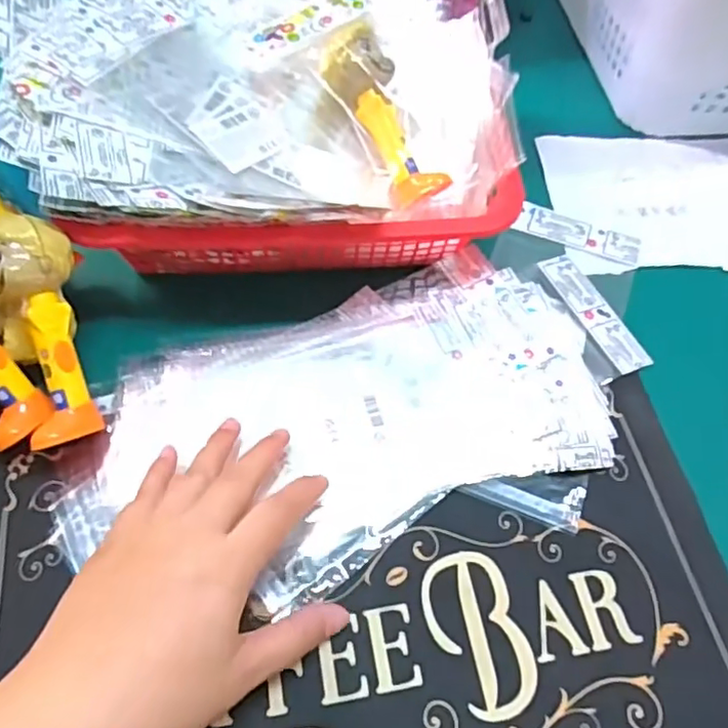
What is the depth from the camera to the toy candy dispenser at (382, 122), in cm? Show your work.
Edges: (334, 32), (426, 198)
True size parallel to the image plane ≈ 12.3 cm
Size in the image = √((426 − 334)² + (198 − 32)²) = 190 px
Focal length ≈ 620 px
Depth = focal length × true size / size in the image = 620 × 12.3 / 190 = 40.1 cm
